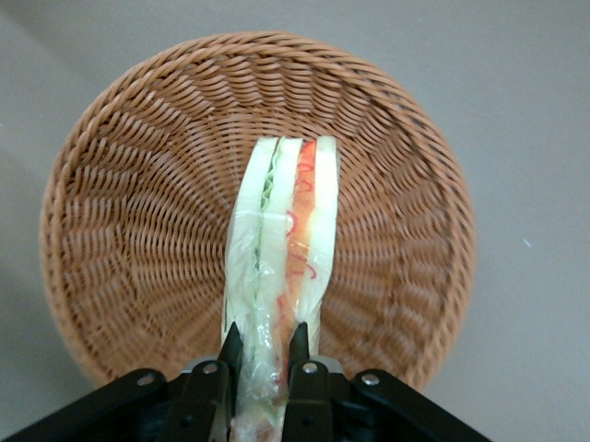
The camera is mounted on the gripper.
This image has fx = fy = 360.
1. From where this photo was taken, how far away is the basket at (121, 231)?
Roughly 0.280 metres from the viewpoint.
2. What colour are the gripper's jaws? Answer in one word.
Black
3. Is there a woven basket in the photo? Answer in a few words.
Yes, there is.
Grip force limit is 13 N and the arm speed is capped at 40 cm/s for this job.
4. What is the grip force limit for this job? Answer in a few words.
13 N
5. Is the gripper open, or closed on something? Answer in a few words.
Closed on a wrapped sandwich
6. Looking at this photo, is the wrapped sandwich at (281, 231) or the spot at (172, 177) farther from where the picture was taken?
Probably the spot at (172, 177).
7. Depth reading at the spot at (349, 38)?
The camera is 0.270 metres from the spot at (349, 38).
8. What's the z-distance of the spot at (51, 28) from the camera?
Looks like 0.272 metres.
